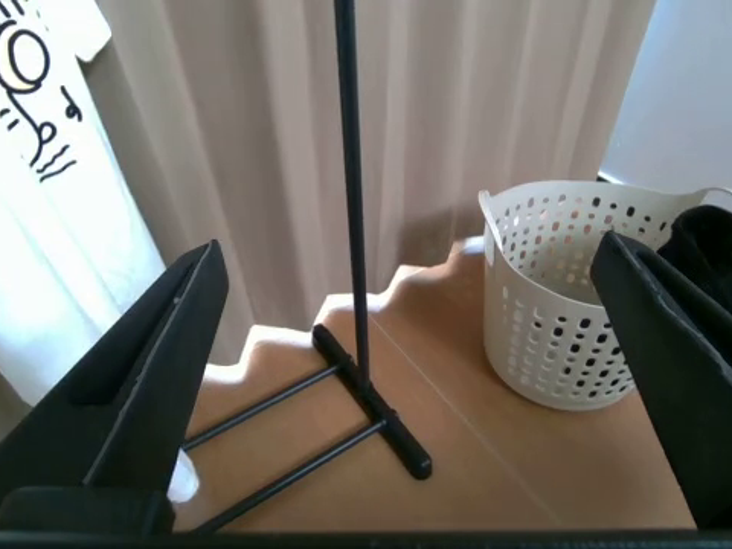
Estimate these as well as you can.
Which one is more distant from the lens: pixel column 244, row 328 or pixel column 327, row 493?
A) pixel column 327, row 493
B) pixel column 244, row 328
B)
Pixel column 592, row 223 to pixel column 240, row 258, how far?
A) 1.395 m
B) 0.745 m
B)
How far does the camera sit from pixel column 708, row 99?
A) 4.539 m
B) 2.280 m
C) 1.146 m
C)
how far away is pixel column 510, row 139 from the camera in this shot
A) 1.184 m
B) 1.891 m
A)
Find which of pixel column 592, row 223 and pixel column 552, row 496 lies farther from the camera.
A) pixel column 552, row 496
B) pixel column 592, row 223
B)
